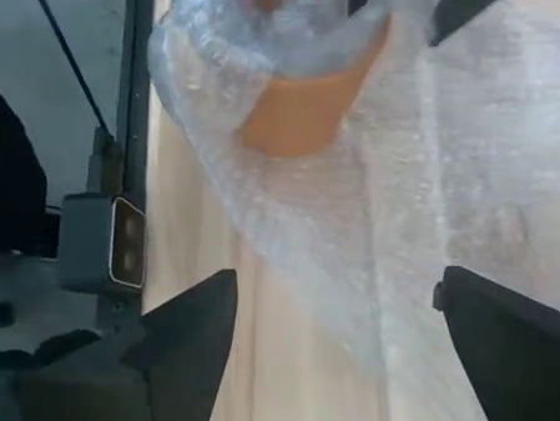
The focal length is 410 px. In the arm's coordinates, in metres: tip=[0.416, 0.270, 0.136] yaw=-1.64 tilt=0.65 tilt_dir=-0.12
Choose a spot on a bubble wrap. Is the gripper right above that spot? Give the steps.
Bubble wrap: at (500, 121)
Going straight down, the gripper lands at: (305, 309)
Offset right in the picture ≈ 0.141 m
Offset up in the picture ≈ 0.130 m
Picture right, in the arm's axes = (cos(yaw), sin(yaw)) = (cos(-1.64), sin(-1.64)) = (-0.069, -0.998)
Picture up, in the arm's axes = (-sin(yaw), cos(yaw)) = (0.998, -0.069)
Move = offset right · picture right + offset up · picture up = 0.141 · (-0.069, -0.998) + 0.130 · (0.998, -0.069) = (0.120, -0.150) m
New position = tip + move = (0.416, 0.270) + (0.120, -0.150) = (0.536, 0.120) m
Distance to move = √(0.120² + (-0.150)²) = 0.192 m
Lined up (within 0.02 m)? 0.192 ≥ 0.02, so no
